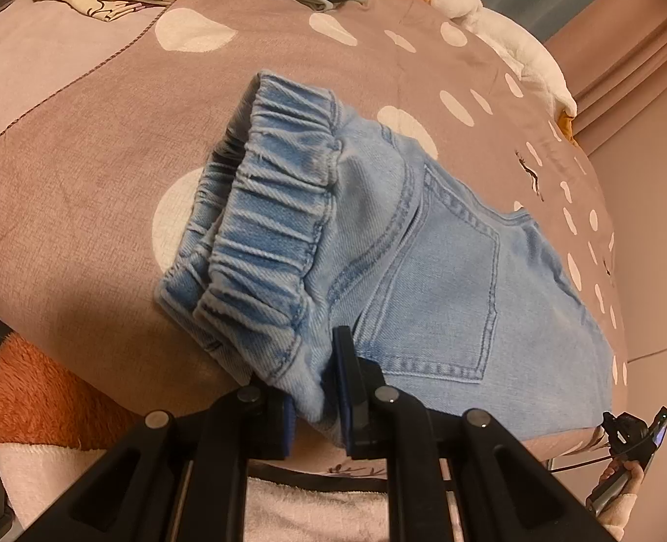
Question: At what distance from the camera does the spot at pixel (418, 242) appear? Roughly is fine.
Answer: 0.15 m

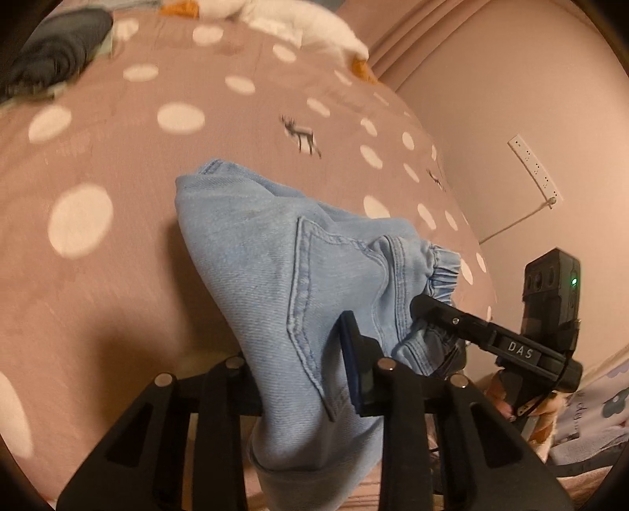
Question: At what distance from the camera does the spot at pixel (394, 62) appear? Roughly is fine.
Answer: 1.19 m

